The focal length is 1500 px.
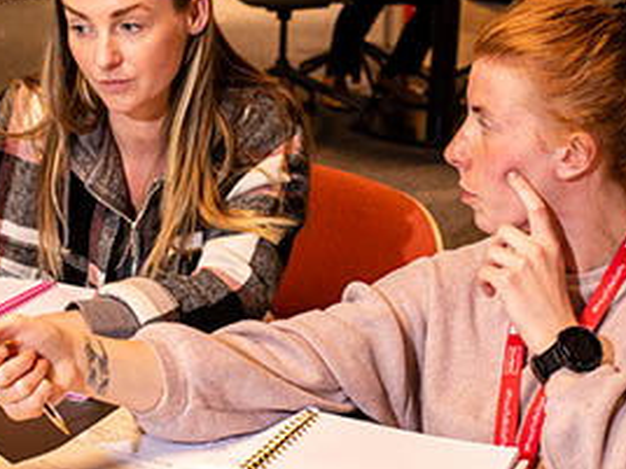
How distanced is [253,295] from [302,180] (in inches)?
8.4

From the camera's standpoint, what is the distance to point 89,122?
2068mm

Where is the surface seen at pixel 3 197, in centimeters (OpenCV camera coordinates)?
(-44, -5, 210)

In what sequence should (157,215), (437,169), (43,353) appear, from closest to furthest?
1. (43,353)
2. (157,215)
3. (437,169)

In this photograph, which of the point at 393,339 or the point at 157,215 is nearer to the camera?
the point at 393,339

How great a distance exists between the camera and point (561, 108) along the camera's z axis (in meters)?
1.61

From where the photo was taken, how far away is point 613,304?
5.26ft

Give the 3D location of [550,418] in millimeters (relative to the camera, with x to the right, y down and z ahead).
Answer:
(222, 173, 1410)

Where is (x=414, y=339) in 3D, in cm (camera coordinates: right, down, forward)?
(11, 12, 167)

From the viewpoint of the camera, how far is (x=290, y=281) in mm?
2373

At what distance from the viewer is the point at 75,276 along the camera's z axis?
2106 millimetres

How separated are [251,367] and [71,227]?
0.65 meters

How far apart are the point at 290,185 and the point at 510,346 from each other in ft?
1.74

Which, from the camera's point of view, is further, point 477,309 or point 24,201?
point 24,201

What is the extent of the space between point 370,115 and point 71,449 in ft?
15.6

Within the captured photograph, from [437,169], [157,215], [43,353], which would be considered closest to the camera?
[43,353]

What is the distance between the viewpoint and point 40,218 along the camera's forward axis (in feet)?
6.85

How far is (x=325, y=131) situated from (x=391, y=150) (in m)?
0.37

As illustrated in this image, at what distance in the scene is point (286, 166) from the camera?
6.68 ft

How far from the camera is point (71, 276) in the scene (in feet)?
6.92

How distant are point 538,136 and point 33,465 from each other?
63 centimetres

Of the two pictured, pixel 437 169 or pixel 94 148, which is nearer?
pixel 94 148

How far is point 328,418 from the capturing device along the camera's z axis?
152 cm
